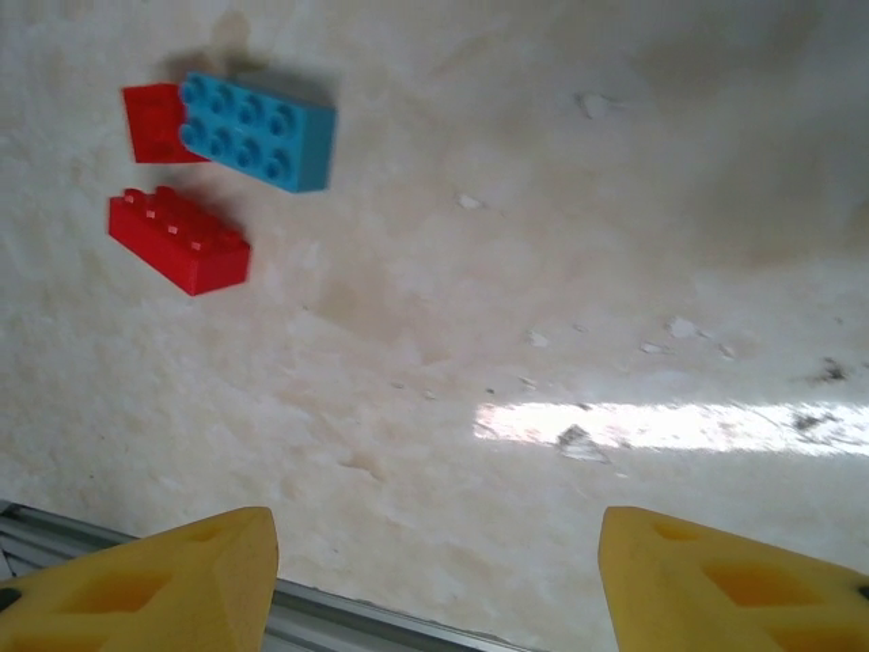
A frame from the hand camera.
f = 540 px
Physically, the red lego located at (164,227) is about 6.7 centimeters in length.
The range from the camera to the blue lego located at (276,139) is 19.4 centimeters.
From the viewpoint of this photo, the red lego located at (164,227) is 23.7 centimeters away.
The blue lego located at (276,139) has a width of 3.0 centimeters.
To grasp the red lego located at (164,227), the gripper must open about 3.7 centimeters.
